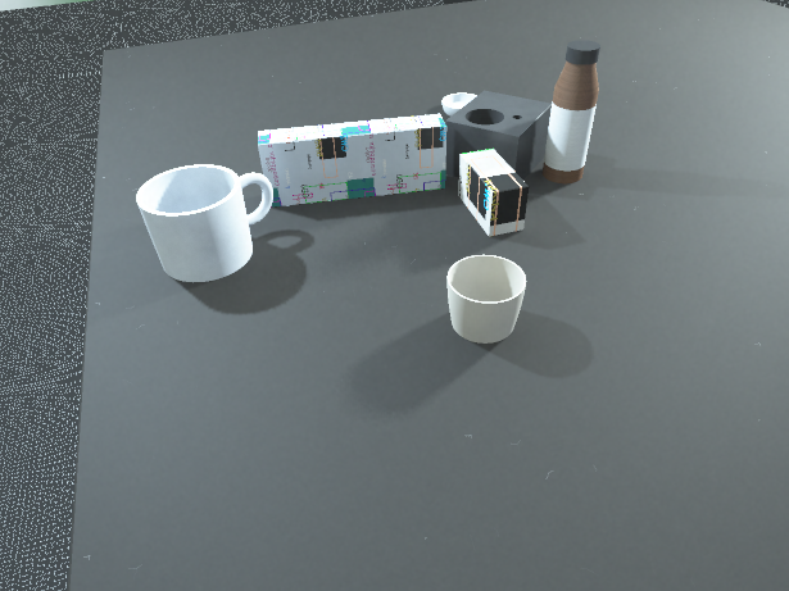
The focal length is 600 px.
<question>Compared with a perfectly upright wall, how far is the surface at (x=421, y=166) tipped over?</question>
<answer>0 degrees</answer>
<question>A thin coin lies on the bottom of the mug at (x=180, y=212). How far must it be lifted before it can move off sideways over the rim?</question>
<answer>67 mm</answer>
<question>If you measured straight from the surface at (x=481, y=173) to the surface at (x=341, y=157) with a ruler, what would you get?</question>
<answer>139 mm</answer>
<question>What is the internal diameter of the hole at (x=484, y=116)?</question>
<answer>40 mm</answer>
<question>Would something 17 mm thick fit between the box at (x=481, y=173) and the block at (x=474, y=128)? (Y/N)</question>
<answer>N</answer>
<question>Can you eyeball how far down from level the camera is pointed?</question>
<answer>40 degrees</answer>
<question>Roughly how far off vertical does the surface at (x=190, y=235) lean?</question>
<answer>1 degree</answer>
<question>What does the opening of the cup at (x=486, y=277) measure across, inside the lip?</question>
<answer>55 mm</answer>
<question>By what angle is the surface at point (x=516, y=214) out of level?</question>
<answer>90 degrees</answer>
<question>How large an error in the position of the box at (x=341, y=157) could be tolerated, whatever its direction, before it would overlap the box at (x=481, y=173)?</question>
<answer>19 mm</answer>
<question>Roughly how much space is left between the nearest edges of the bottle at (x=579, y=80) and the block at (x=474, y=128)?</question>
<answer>10 mm</answer>
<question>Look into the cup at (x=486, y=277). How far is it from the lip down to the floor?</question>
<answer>41 mm</answer>
